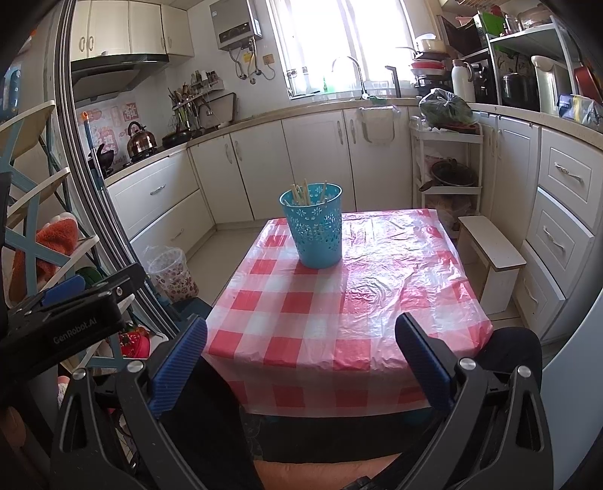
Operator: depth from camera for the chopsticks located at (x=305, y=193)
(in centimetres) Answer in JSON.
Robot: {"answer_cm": 51.2}
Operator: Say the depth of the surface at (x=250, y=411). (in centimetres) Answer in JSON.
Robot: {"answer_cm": 37.7}
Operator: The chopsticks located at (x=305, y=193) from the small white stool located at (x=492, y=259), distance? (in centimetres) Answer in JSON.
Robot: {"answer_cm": 69.4}
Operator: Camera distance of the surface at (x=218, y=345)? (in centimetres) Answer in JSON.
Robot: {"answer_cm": 37.5}
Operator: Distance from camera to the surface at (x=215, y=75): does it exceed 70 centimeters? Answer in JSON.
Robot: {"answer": true}
